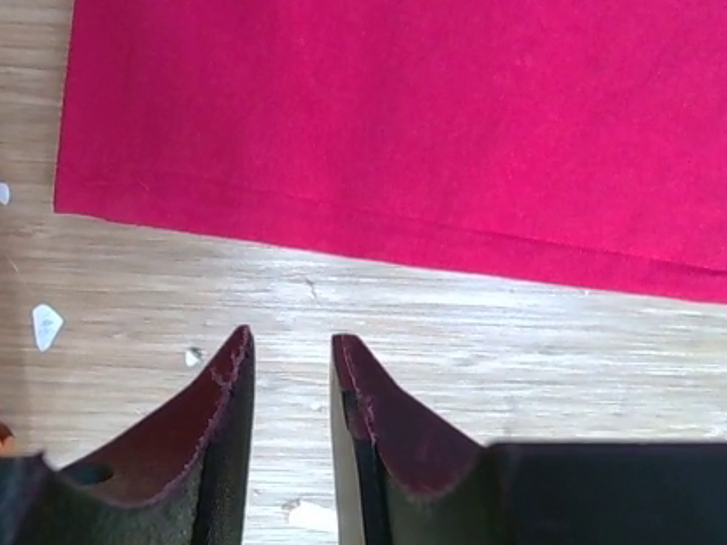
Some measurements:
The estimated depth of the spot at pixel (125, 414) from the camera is twenty-three centimetres.
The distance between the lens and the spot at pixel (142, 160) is nineteen centimetres.
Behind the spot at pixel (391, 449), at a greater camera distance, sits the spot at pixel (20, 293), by twelve centimetres.
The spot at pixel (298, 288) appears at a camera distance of twenty-one centimetres.
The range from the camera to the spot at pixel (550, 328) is twenty-three centimetres.
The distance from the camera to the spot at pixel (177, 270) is twenty-one centimetres.
